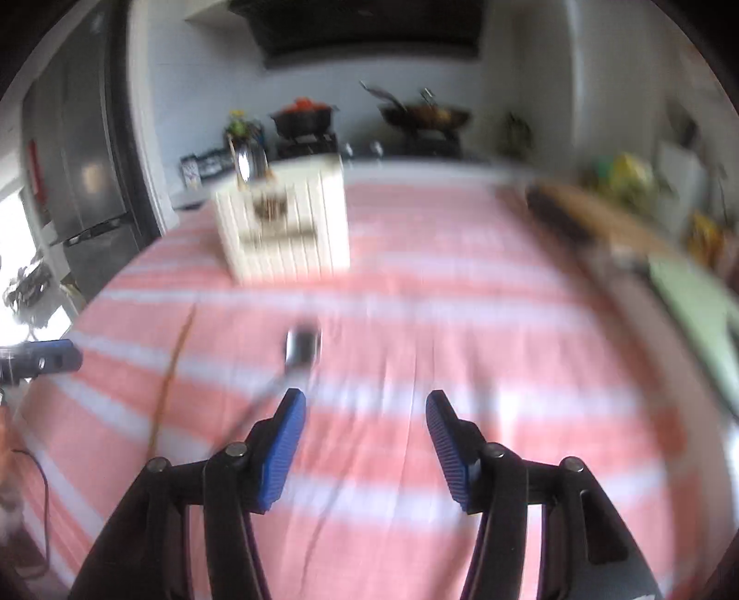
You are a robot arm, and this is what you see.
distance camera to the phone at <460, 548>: phone not visible
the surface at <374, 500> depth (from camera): 15.1 cm
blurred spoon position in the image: <300, 346>
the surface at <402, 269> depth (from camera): 34.1 cm
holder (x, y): <287, 226>
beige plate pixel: no beige plate in this image
